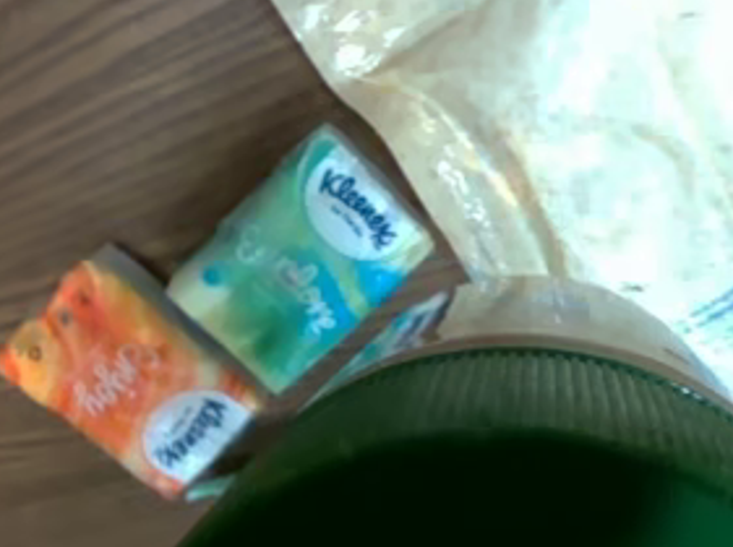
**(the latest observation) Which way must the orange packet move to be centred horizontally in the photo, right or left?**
right

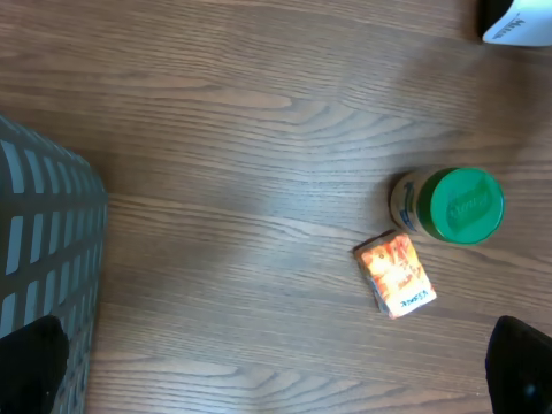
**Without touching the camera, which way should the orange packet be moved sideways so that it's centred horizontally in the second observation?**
left

